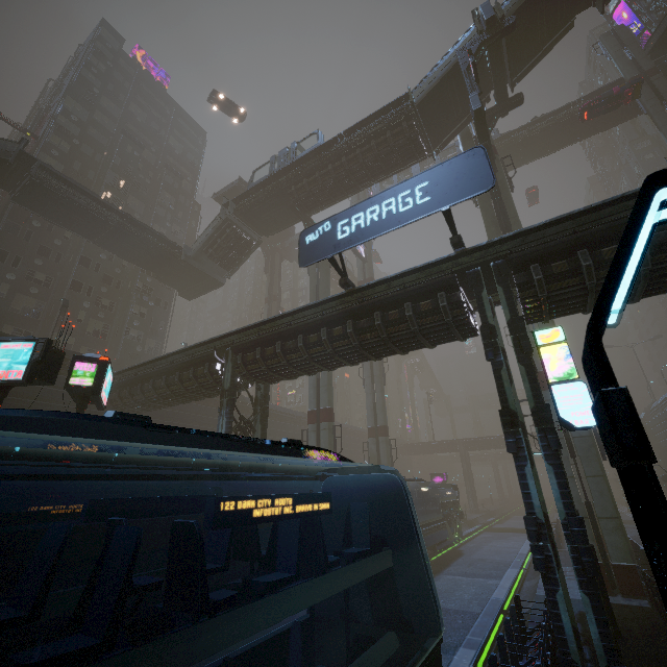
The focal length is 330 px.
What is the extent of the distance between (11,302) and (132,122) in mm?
31405

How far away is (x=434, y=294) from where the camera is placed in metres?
13.0

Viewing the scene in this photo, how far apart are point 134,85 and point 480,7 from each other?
159 ft

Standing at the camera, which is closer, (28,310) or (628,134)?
(28,310)

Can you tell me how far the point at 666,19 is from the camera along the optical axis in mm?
29062

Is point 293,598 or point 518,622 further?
point 518,622

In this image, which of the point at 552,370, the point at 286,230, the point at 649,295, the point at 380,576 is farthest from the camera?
the point at 286,230

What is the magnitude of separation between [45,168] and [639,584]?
43.0m

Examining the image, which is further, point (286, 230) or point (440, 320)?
point (286, 230)

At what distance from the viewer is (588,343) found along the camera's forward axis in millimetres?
1234

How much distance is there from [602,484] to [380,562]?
16.5m

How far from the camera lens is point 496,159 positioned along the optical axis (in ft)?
82.2

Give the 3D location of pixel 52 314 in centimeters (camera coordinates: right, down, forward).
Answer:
(-2638, -181, 3133)

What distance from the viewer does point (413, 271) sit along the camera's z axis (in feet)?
42.4

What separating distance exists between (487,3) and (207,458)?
3099 centimetres

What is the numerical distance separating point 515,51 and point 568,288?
77.1 feet

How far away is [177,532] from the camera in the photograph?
3215 millimetres

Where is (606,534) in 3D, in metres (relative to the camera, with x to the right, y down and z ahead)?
(12.39, 9.12, 15.16)

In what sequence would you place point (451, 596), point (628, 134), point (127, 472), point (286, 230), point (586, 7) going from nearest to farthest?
1. point (127, 472)
2. point (451, 596)
3. point (586, 7)
4. point (286, 230)
5. point (628, 134)

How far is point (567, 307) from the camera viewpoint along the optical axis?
1193 centimetres

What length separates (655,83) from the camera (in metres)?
31.3

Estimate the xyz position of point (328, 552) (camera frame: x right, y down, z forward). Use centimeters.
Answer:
(-10, 467, 711)

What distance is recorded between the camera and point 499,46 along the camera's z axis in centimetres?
2247
